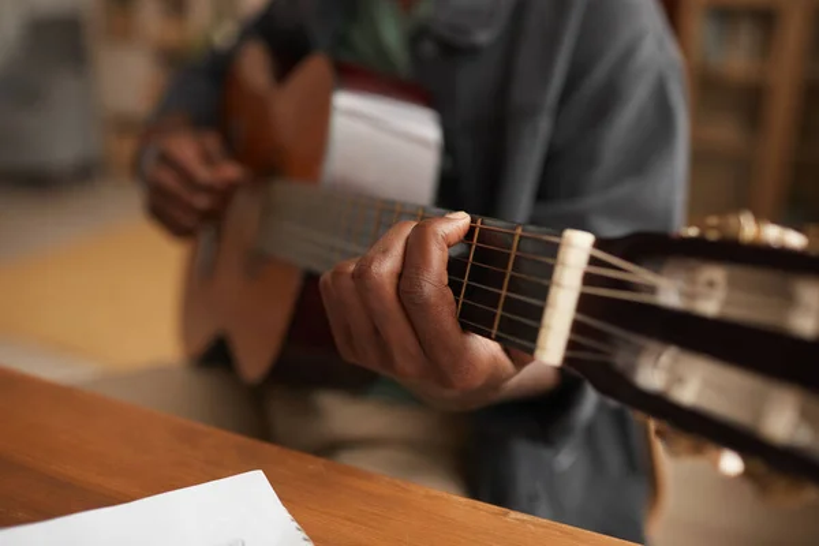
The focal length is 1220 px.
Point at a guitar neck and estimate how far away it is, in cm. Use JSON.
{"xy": [474, 266], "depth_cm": 72.3}
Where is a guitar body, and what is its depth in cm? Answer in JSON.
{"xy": [228, 245], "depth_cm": 124.1}
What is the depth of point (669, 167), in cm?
102.1
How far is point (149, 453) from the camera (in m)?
0.76
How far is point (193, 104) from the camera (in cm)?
146.9
